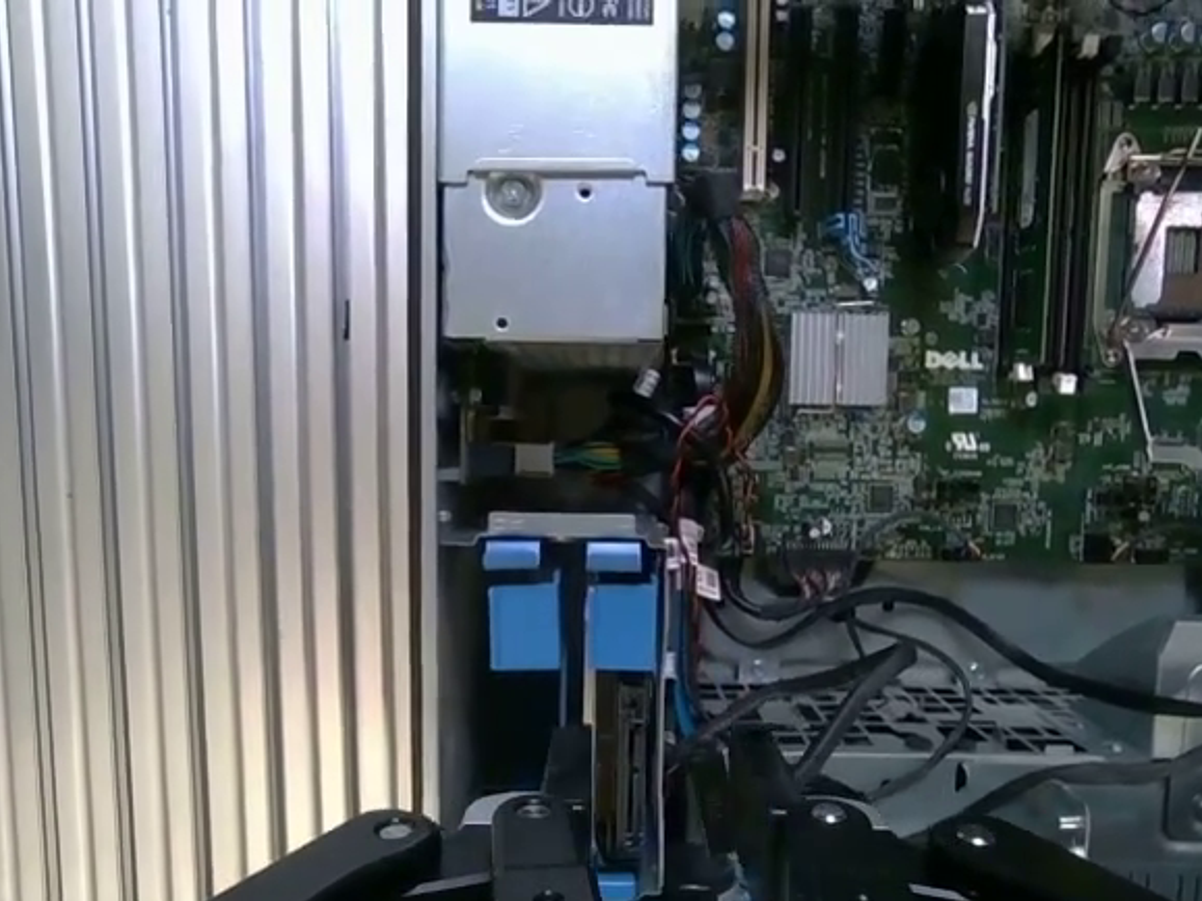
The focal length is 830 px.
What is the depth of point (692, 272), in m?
0.35
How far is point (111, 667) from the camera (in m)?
0.41
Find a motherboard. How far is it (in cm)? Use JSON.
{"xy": [937, 331], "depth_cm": 37.4}
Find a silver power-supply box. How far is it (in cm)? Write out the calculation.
Position in the image: (559, 88)
Edges: (441, 182), (671, 182)
Size in pixels = 671 - 441 = 230 px
Physical size: about 6.4 cm
Depth = focal length * physical size / size in pixels = 830 * 6.4 / 230 = 23.1 cm
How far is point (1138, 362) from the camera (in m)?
0.38
